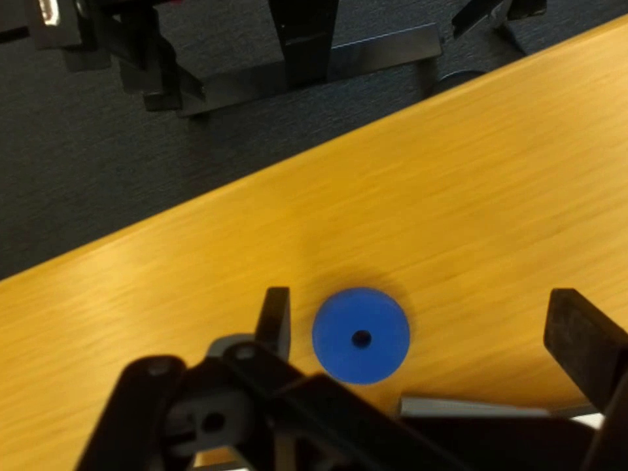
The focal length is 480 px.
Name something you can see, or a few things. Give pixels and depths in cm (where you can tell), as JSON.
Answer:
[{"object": "wooden table", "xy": [464, 195], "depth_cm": 18.3}, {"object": "grey bar", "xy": [386, 51], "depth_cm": 107.8}, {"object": "blue disc", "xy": [337, 335], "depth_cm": 17.5}, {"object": "grey strip", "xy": [464, 409]}]

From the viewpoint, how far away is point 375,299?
0.567 feet

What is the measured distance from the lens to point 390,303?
173 millimetres

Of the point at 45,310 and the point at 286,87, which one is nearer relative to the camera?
the point at 45,310

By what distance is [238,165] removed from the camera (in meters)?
1.173

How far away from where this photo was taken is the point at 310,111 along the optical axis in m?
1.147

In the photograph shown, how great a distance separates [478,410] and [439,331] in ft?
0.118

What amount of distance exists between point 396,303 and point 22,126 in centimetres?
127.2

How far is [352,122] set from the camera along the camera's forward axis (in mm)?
1149

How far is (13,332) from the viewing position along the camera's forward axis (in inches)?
7.47

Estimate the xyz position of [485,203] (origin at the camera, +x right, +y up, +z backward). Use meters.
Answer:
(0.066, 0.013, -0.183)

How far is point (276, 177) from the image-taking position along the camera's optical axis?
7.14 inches

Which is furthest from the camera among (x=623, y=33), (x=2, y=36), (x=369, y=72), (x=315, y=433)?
(x=369, y=72)

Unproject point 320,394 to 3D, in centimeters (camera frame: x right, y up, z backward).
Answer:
(0.1, -3.0, -9.2)

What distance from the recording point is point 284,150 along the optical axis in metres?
1.164

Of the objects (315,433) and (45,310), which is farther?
(45,310)

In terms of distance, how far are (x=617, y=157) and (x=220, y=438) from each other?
0.173 meters

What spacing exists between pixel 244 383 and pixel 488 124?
132 mm
